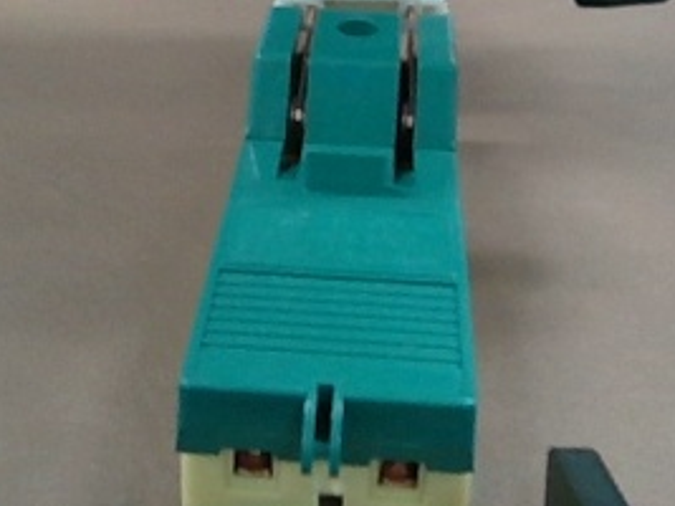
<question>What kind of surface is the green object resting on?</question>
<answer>A plain greyish-brown surface</answer>
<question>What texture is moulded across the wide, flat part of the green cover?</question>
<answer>Parallel horizontal ridges</answer>
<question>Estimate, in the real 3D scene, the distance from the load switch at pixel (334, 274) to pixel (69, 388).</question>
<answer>57 millimetres</answer>
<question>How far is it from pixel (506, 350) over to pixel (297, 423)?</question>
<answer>65 millimetres</answer>
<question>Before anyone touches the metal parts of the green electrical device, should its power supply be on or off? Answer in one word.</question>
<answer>Off</answer>
